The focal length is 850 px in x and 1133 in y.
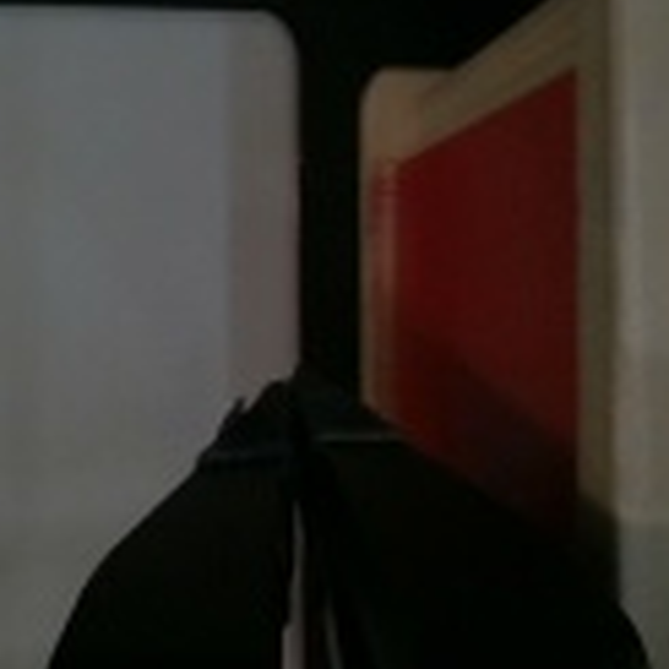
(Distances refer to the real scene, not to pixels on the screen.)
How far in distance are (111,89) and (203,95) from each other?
2.0 centimetres

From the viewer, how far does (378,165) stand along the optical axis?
18.4 cm

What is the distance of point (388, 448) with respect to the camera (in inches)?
4.45

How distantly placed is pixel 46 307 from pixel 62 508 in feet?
0.11

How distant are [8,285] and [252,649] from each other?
122 mm

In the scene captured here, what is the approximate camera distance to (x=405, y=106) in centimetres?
18.3

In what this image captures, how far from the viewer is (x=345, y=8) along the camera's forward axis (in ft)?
0.62

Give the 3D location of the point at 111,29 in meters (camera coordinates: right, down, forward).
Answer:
(-0.048, -0.049, 0.178)

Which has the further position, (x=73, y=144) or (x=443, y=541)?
(x=73, y=144)

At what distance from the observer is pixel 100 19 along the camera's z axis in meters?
0.18

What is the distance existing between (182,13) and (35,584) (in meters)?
0.10

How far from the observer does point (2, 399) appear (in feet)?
0.58

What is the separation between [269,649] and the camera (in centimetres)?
7.6

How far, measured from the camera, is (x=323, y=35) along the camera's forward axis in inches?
7.46

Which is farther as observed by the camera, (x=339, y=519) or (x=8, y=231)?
(x=8, y=231)

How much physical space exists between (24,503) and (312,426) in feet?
0.28

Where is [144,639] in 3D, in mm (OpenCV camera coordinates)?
(-17, 20, 75)

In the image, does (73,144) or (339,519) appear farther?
(73,144)

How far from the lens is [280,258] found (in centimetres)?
18.9

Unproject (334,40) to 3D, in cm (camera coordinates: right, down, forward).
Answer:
(0.0, -4.9, 19.0)

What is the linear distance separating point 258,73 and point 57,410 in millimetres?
70
